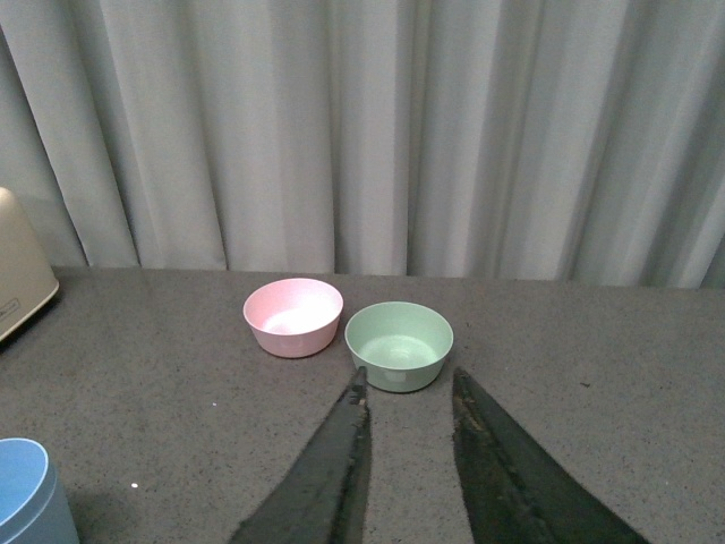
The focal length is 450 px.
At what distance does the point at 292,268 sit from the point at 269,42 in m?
0.32

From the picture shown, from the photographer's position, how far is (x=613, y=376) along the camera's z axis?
50.4 cm

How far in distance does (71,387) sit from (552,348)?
1.820ft

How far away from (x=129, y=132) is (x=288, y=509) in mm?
664

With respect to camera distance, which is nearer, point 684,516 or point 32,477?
point 32,477

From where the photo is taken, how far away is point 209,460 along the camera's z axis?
409mm

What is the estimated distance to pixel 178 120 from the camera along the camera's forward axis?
58.9cm

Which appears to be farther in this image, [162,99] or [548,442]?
[162,99]

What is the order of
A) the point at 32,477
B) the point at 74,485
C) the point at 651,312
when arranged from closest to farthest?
the point at 32,477, the point at 74,485, the point at 651,312

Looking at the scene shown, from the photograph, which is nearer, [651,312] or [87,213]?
[651,312]

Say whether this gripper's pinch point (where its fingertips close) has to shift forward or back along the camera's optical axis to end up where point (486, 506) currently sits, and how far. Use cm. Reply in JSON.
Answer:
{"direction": "back", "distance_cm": 2.2}

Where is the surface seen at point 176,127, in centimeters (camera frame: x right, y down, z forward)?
(-24.7, -19.8, 59.3)

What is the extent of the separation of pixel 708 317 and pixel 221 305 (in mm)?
662

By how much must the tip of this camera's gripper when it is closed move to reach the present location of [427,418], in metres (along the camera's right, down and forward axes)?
(0.057, 0.119, 0.350)

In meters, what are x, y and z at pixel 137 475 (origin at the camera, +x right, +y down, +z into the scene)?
(-0.200, 0.176, 0.396)

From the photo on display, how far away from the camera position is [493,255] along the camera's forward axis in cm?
73.3

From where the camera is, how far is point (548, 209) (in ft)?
2.17

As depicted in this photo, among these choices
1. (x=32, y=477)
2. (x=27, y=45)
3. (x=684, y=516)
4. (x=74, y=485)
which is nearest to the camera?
(x=32, y=477)

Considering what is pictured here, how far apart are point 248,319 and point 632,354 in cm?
46.1

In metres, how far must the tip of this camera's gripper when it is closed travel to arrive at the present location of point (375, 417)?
0.37

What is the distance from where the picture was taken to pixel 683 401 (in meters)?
0.47

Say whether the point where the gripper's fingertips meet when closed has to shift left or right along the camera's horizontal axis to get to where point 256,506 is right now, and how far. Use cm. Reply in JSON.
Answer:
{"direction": "left", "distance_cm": 9.6}

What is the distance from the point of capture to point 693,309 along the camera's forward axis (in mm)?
616

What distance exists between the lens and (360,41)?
552 mm

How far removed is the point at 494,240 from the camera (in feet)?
2.35

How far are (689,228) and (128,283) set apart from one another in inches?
33.11

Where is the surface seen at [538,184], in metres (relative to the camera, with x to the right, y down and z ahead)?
(0.255, -0.135, 0.652)
